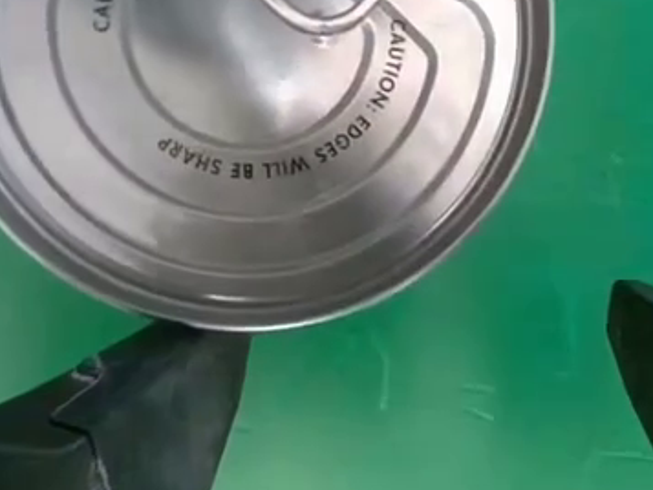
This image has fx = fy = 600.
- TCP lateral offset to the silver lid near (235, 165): left: 3.4cm
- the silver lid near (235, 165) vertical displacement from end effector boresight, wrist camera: up: 3.1cm
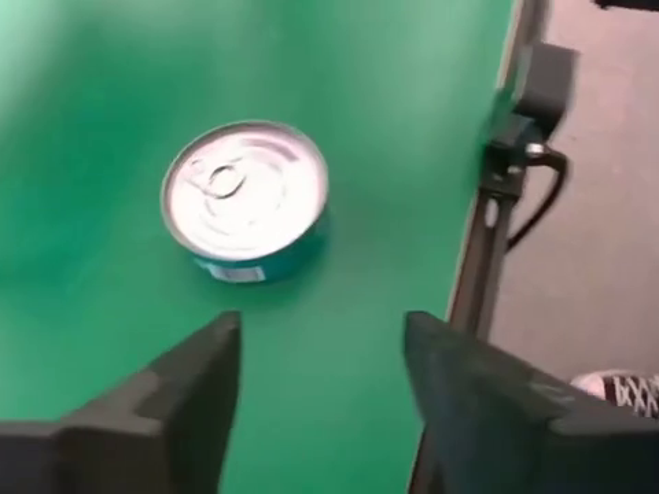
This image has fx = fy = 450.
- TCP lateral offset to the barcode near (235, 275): left: 3.5cm
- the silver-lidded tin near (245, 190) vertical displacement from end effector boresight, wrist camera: up: 1.0cm
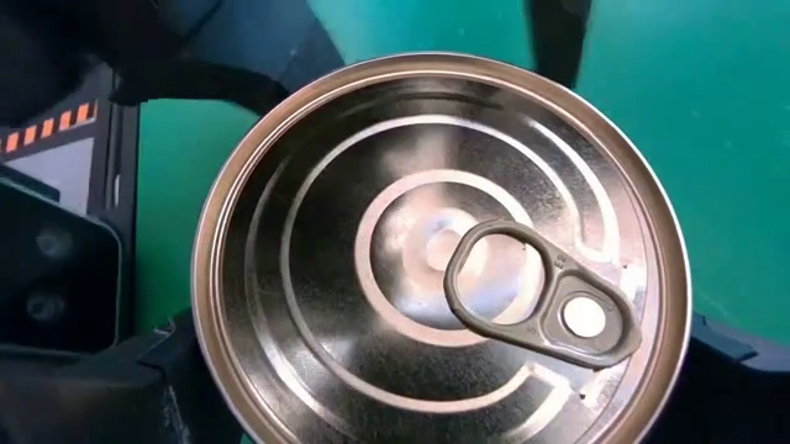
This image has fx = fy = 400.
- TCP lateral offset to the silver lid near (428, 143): left: 0.3cm
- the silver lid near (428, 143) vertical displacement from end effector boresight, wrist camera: up: 4.1cm
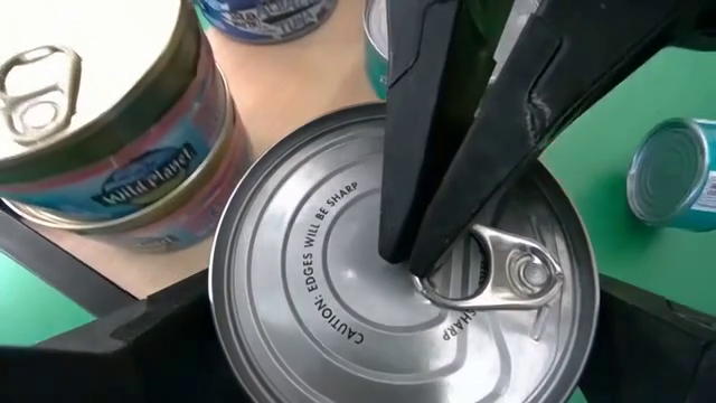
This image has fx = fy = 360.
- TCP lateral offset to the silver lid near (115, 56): left: 7.3cm
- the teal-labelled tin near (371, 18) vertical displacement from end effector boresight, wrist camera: up: 7.8cm
